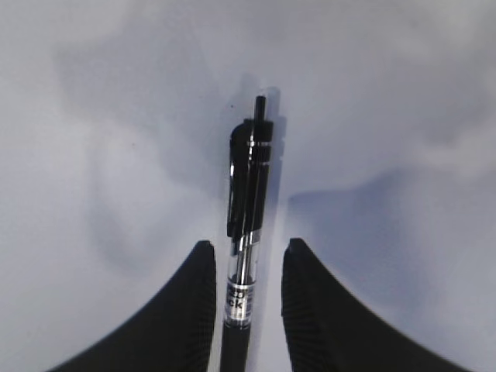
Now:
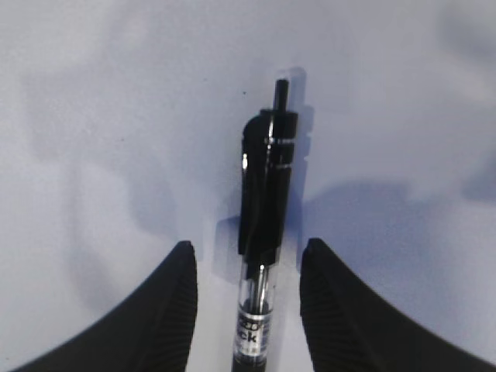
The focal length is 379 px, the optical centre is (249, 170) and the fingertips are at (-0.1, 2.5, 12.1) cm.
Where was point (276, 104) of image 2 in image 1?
[256, 115]
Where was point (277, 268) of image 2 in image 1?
[258, 246]
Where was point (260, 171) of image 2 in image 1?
[244, 167]
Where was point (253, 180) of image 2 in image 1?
[239, 175]
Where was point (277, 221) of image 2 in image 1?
[258, 208]
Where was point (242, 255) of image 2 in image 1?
[231, 237]
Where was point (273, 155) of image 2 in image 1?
[254, 155]
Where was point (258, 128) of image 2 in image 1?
[242, 134]
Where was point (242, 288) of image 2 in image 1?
[230, 263]
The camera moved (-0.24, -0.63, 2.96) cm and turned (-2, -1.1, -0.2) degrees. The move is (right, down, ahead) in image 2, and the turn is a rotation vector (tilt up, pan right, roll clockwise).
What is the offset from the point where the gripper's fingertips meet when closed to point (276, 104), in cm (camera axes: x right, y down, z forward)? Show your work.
Match in image 1: (256, 115)
Lens distortion: small
Without the rotation = (256, 115) rotated by (2, 1.1, 0.2) degrees = (264, 101)
Disparity in x = 264 - 276 = -12 px
Pixels from centre = 264 - 249 = 15 px
Depth = (focal length * move right - pixels from centre * move ahead) / disparity = (379 * (-0.24) - 15 * 2.96) / (-12) = (-90.96 - 44.4) / (-12) = -135.36 / (-12) = 11.3 cm
Right of the camera = (x - centre x) * depth / focal length = (276 - 249) * 11.3 / 379 = 0.8 cm
Down from the camera = (y - centre y) * depth / focal length = (104 - 170) * 11.3 / 379 = -2.0 cm
Offset = (right, down, depth) - fingertips = (0.8, -2.0, 11.3) - (-0.1, 2.5, 12.1) = (0.9, -4.5, -0.8) cm
Would closing now pinch that exact spot? no
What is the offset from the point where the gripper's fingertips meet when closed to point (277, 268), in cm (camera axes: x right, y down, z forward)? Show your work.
Match in image 1: (258, 246)
Lens distortion: small
Without the rotation = (258, 246) rotated by (2, 1.1, 0.2) degrees = (265, 232)
Disparity in y = 232 - 268 = -36 px
Pixels from centre = 232 - 170 = 62 px
Depth = (focal length * move down - pixels from centre * move ahead) / disparity = (379 * (-0.63) - 62 * 2.96) / (-36) = (-238.77 - 183.52) / (-36) = -422.29 / (-36) = 11.7 cm
Right of the camera = (x - centre x) * depth / focal length = (277 - 249) * 11.7 / 379 = 0.9 cm
Down from the camera = (y - centre y) * depth / focal length = (268 - 170) * 11.7 / 379 = 3.0 cm
Offset = (right, down, depth) - fingertips = (0.9, 3.0, 11.7) - (-0.1, 2.5, 12.1) = (1.0, 0.5, -0.4) cm
Would closing now pinch that exact spot? yes
